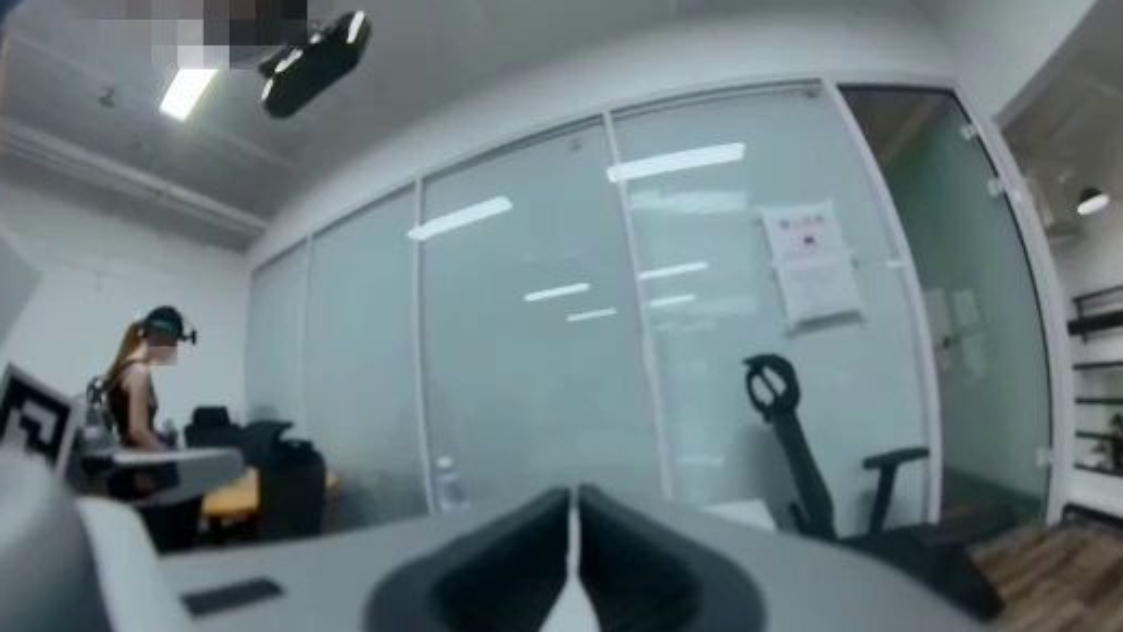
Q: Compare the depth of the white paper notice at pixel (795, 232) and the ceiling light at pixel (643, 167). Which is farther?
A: The ceiling light.
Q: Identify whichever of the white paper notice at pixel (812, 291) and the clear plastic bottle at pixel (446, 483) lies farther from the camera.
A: The white paper notice.
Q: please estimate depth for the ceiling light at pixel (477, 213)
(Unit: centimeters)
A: 153.3 cm.
